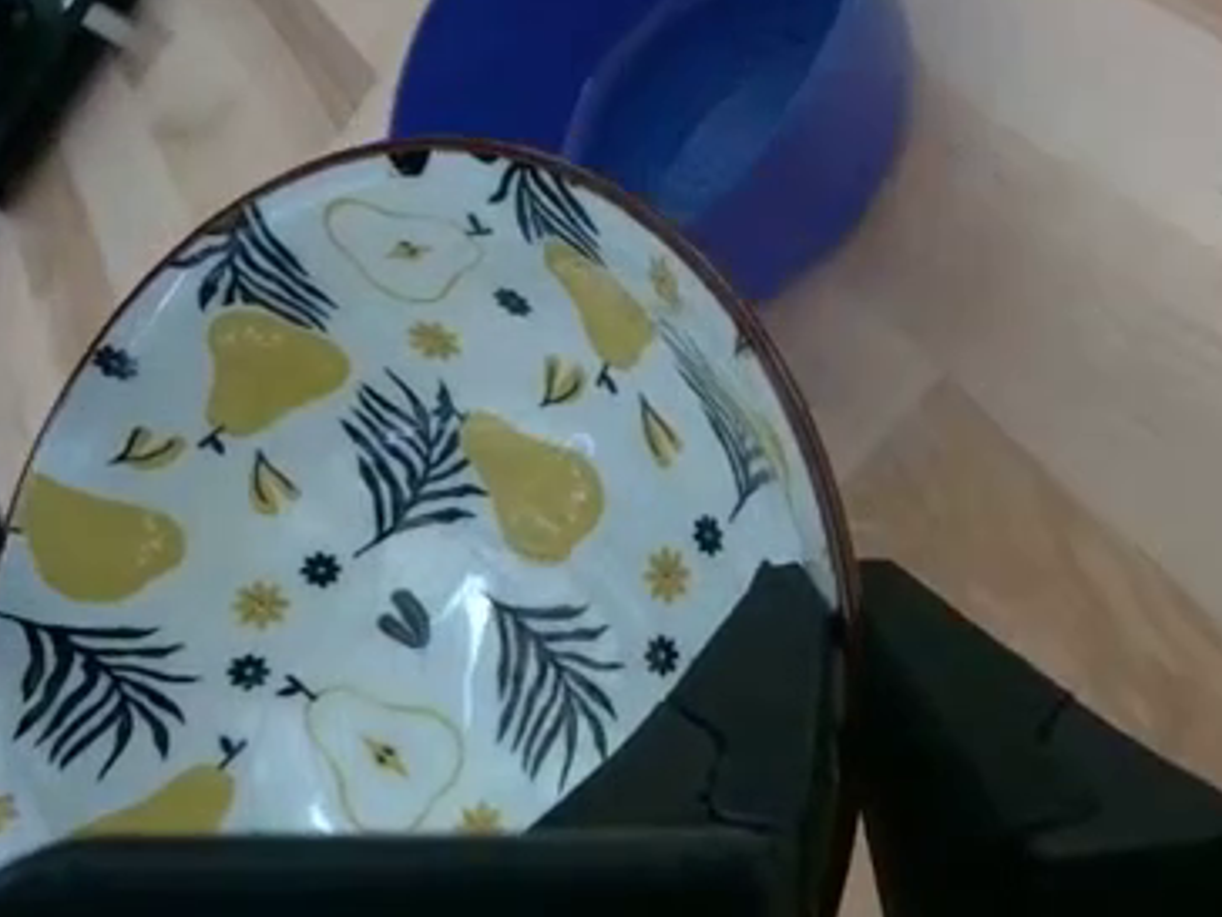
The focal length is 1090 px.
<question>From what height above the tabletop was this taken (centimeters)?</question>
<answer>The camera is at 17.9 cm.</answer>
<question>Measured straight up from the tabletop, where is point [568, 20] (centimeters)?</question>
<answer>Its height is 2.3 cm.</answer>
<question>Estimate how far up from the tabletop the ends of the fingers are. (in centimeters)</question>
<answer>The drop is 8.1 cm.</answer>
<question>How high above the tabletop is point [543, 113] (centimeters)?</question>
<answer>Its height is 1.7 cm.</answer>
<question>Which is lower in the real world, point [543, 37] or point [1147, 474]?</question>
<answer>It's point [1147, 474].</answer>
